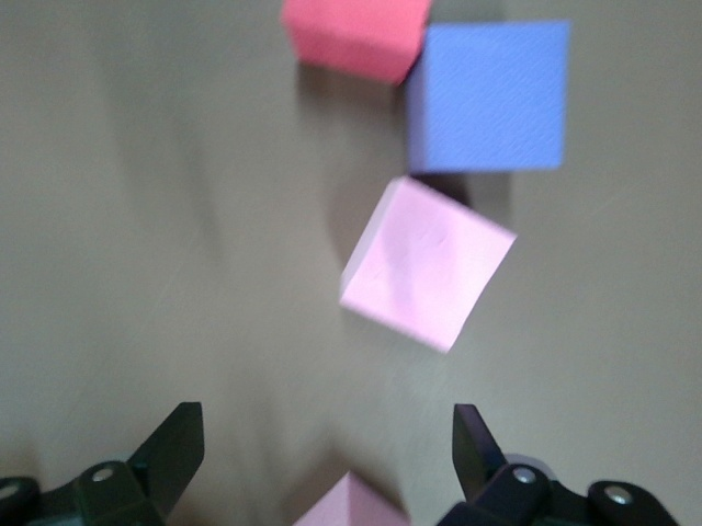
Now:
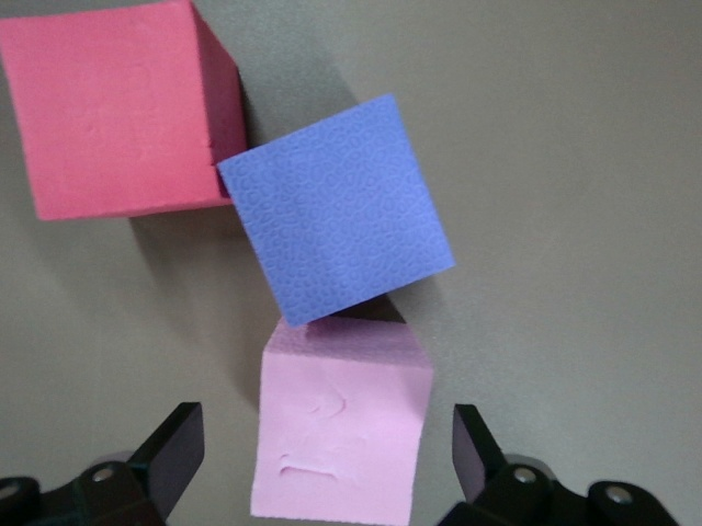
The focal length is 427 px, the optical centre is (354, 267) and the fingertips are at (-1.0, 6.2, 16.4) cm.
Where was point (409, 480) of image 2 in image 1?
[465, 314]
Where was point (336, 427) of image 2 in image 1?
[428, 256]
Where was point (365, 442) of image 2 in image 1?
[445, 275]
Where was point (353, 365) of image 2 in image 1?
[460, 215]
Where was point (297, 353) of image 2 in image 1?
[424, 191]
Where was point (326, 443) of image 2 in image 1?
[417, 264]
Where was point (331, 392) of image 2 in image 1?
[437, 229]
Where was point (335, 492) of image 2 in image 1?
[409, 304]
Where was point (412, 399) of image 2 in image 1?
[490, 257]
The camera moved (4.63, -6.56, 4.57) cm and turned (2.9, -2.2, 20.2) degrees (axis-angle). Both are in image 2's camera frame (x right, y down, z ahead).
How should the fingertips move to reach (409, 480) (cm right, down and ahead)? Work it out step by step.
In image 1: (465, 314)
Lens distortion: small
Corrected for the turn = (465, 314) rotated by (-2.9, 2.2, -20.2) degrees = (496, 291)
Disparity in y = 291 − 480 = -189 px
Pixels from centre = 291 − 267 = 24 px
Depth = (focal length × move down − pixels from centre × move ahead) ÷ disparity = (427 × (-6.56) − 24 × 4.57) ÷ (-189) = (-2801.12 − 109.68) ÷ (-189) = -2910.8 ÷ (-189) = 15.4 cm
Right of the camera = (x − centre x) × depth ÷ focal length = (409 − 354) × 15.4 ÷ 427 = 2.0 cm
Down from the camera = (y − centre y) × depth ÷ focal length = (480 − 267) × 15.4 ÷ 427 = 7.7 cm
From the fingertips = (right, down, depth) − fingertips = (2.0, 7.7, 15.4) − (-1.0, 6.2, 16.4) = (3.0, 1.5, -1.0) cm
Between the fingers? maybe
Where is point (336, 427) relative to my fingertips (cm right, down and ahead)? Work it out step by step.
In image 1: (428, 256)
Lens distortion: small
Corrected for the turn = (428, 256) rotated by (-2.9, 2.2, -20.2) degrees = (440, 249)
Disparity in y = 249 − 427 = -178 px
Pixels from centre = 249 − 267 = -18 px
Depth = (focal length × move down − pixels from centre × move ahead) ÷ disparity = (427 × (-6.56) − (-18) × 4.57) ÷ (-178) = (-2801.12 − (-82.26)) ÷ (-178) = -2718.86 ÷ (-178) = 15.3 cm
Right of the camera = (x − centre x) × depth ÷ focal length = (336 − 354) × 15.3 ÷ 427 = -0.6 cm
Down from the camera = (y − centre y) × depth ÷ focal length = (427 − 267) × 15.3 ÷ 427 = 5.7 cm
From the fingertips = (right, down, depth) − fingertips = (-0.6, 5.7, 15.3) − (-1.0, 6.2, 16.4) = (0.4, -0.5, -1.1) cm
Between the fingers? yes
